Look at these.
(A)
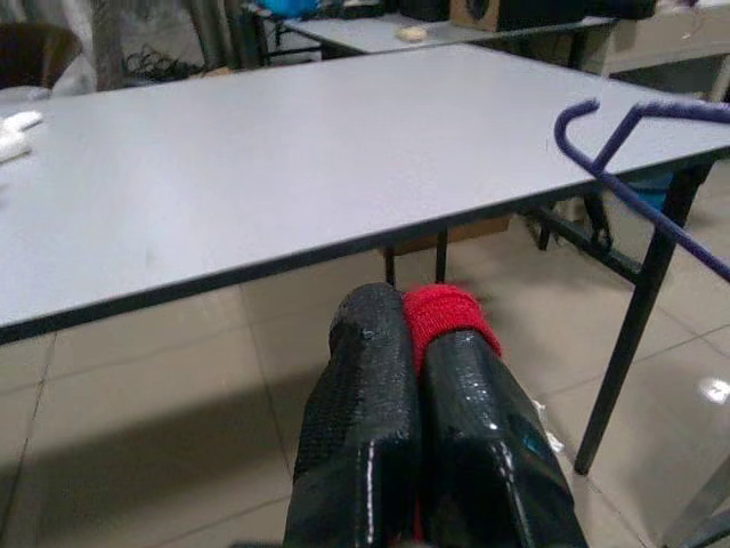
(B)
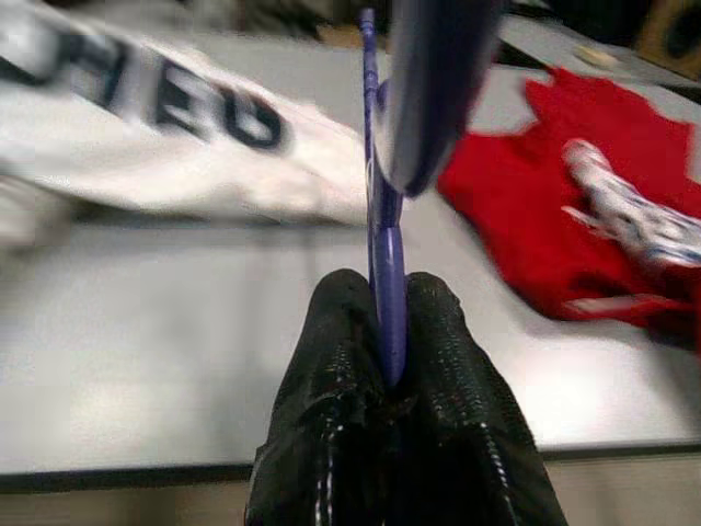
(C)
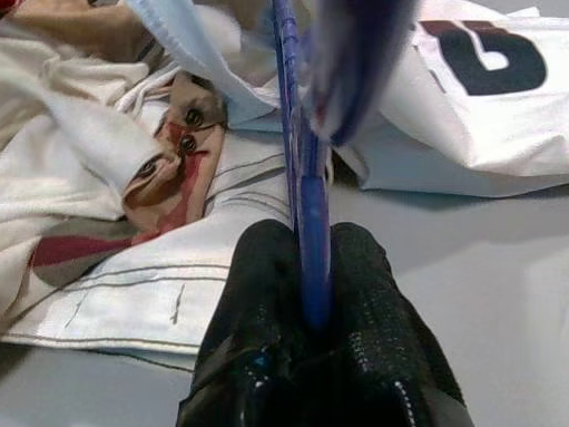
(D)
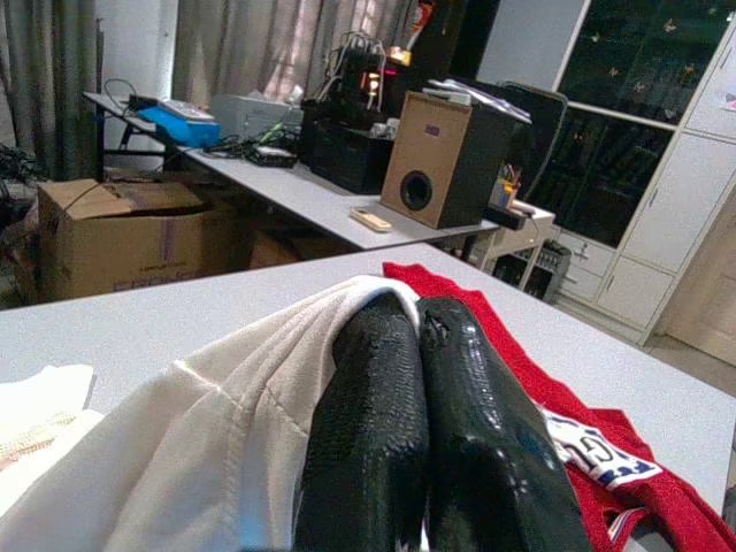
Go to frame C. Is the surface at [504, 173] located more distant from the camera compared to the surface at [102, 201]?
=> No
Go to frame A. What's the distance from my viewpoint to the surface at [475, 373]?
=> 67 millimetres
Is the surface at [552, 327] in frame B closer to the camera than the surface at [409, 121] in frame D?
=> Yes
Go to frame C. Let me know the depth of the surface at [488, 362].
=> 154 millimetres
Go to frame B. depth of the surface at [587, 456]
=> 201 millimetres
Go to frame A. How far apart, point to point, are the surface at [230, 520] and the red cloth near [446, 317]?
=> 948 millimetres
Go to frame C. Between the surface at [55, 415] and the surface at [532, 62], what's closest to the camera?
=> The surface at [55, 415]
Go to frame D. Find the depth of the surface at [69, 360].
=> 478 millimetres
